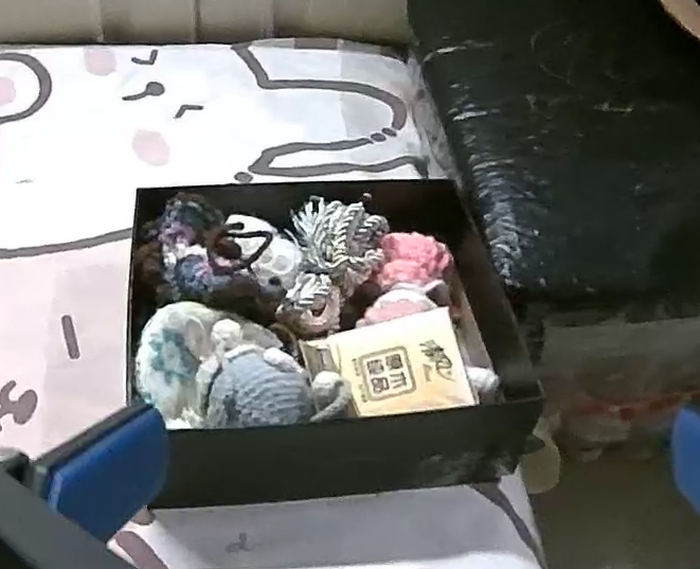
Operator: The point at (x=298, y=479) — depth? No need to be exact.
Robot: 15 inches.
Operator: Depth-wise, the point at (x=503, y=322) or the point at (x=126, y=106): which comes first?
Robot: The point at (x=503, y=322) is in front.
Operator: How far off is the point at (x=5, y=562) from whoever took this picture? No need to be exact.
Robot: Its depth is about 3 inches.
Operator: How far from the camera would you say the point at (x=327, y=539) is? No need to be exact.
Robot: Depth: 15 inches.
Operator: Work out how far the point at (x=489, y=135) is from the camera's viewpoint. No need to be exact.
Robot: The depth is 20 inches.
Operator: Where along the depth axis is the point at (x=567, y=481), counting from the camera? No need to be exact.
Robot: I'd say 23 inches.
